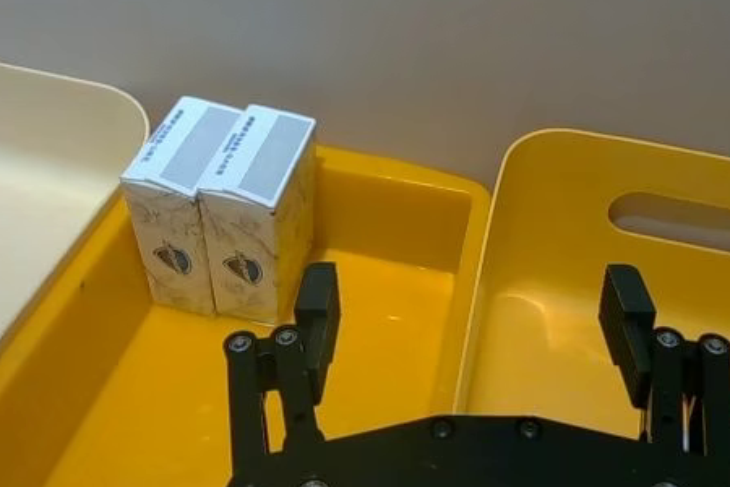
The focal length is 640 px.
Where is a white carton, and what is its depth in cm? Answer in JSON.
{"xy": [161, 181], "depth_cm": 27.6}
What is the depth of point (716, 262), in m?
0.335
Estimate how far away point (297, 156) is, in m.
0.294
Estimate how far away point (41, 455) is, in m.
0.270
